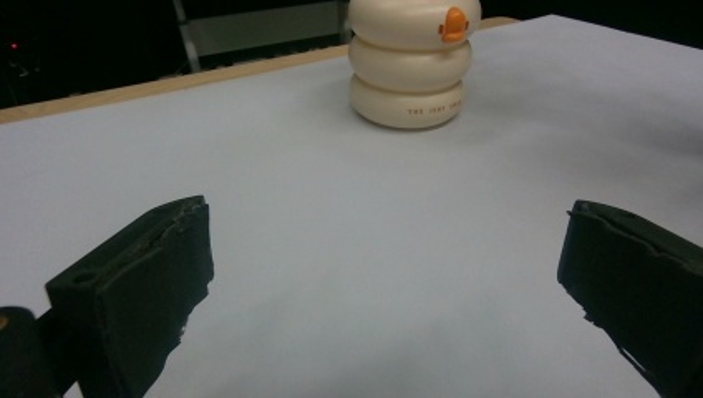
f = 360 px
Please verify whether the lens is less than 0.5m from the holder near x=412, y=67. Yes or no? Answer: yes
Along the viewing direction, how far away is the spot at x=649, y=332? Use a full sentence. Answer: The spot at x=649, y=332 sits 0.067m from the camera.
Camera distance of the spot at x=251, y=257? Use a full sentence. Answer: Looking through the camera, the spot at x=251, y=257 is about 0.198m away.
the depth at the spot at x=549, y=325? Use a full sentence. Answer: Judging by eye, the spot at x=549, y=325 is 0.167m from the camera.
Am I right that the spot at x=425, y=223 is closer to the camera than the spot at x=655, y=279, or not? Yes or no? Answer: no
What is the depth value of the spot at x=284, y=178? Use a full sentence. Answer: Measured from the camera, the spot at x=284, y=178 is 0.254m away.
